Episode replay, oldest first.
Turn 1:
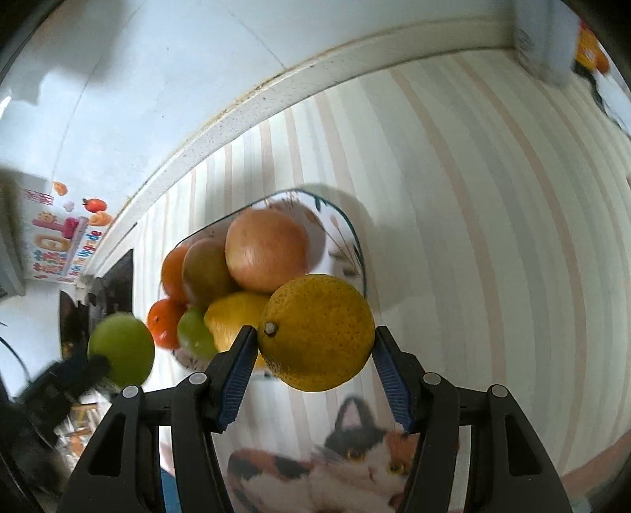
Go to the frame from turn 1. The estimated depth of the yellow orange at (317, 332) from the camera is 95 millimeters.
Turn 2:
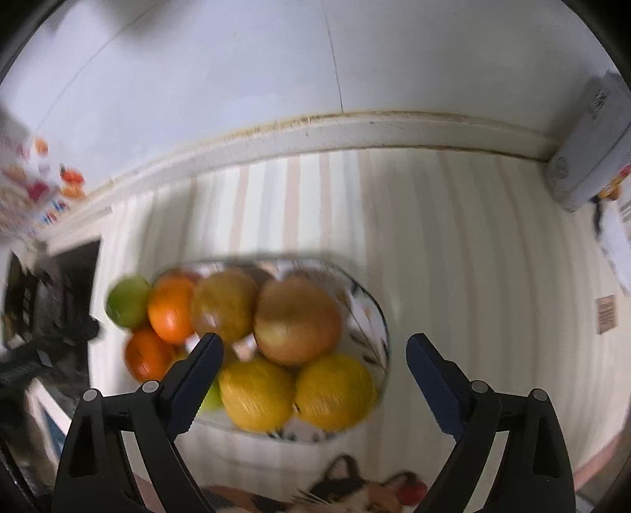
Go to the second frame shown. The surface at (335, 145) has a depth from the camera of 256 millimeters.
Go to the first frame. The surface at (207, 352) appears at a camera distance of 201 millimeters.
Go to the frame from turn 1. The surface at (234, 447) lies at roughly 233 millimeters from the camera.
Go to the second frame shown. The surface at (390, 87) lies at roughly 182 millimeters from the camera.
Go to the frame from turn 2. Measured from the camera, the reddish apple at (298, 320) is 157 millimeters away.
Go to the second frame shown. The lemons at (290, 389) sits 160 millimeters from the camera.
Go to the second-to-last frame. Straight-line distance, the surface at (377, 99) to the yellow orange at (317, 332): 240 millimeters.
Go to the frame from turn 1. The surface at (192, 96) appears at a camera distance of 217 millimeters.
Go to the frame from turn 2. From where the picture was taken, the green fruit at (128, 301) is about 190 millimeters away.
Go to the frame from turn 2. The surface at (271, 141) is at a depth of 250 millimeters.
